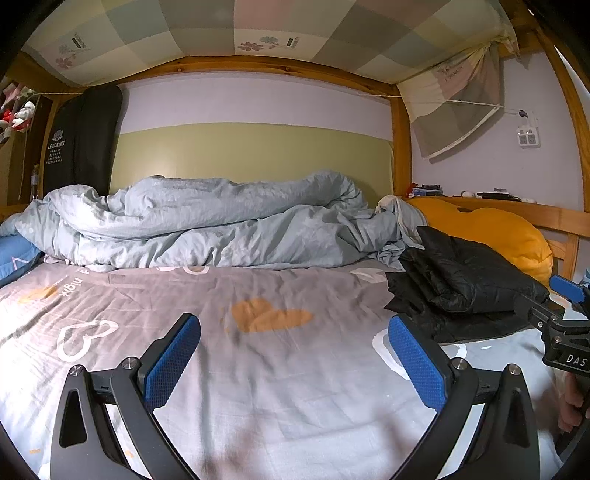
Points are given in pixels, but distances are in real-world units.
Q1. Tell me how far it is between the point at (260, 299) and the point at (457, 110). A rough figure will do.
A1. 100 cm

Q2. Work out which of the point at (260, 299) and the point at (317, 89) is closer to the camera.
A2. the point at (260, 299)

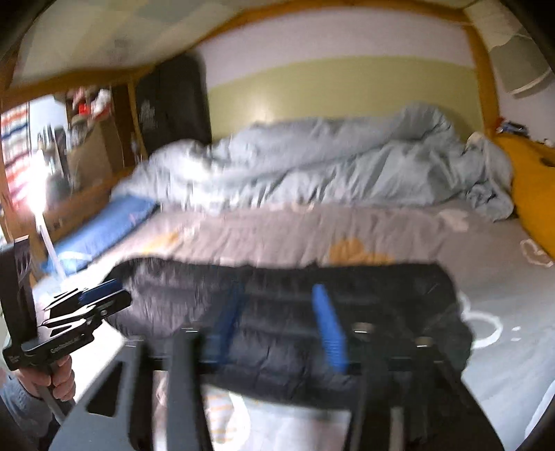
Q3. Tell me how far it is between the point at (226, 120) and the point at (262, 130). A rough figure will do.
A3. 44 cm

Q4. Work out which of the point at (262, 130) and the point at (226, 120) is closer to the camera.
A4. the point at (262, 130)

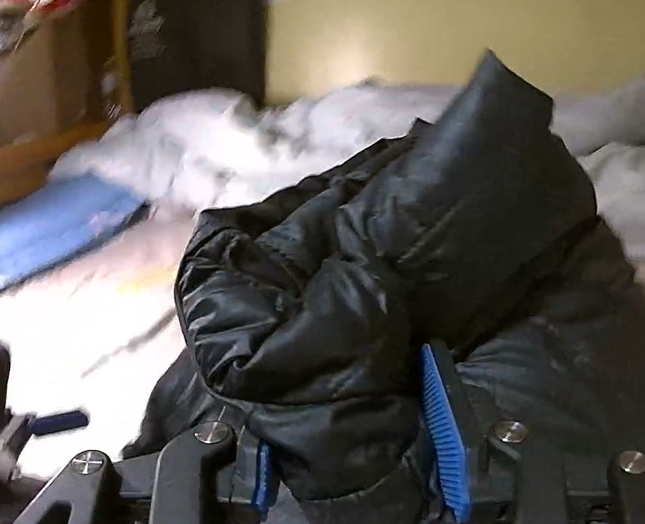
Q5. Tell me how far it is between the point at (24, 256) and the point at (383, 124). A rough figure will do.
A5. 71 cm

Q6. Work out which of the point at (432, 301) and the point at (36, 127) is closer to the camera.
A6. the point at (432, 301)

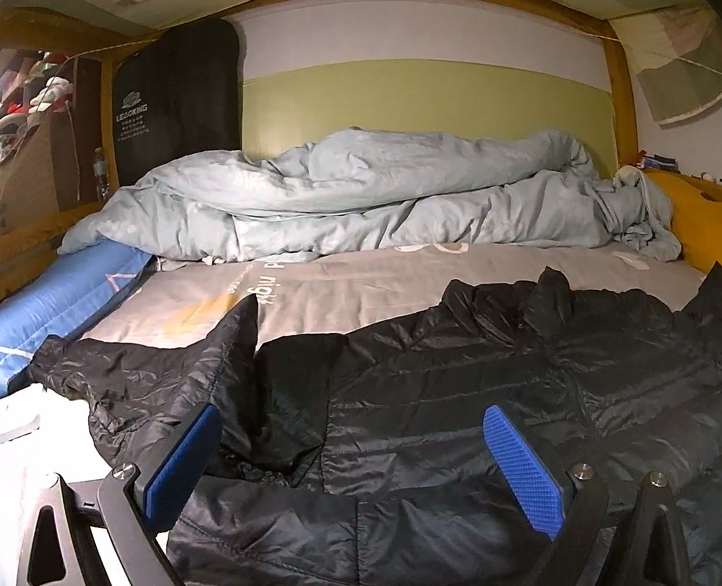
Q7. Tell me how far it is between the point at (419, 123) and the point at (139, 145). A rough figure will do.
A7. 95 cm

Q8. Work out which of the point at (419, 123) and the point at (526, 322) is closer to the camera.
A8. the point at (526, 322)

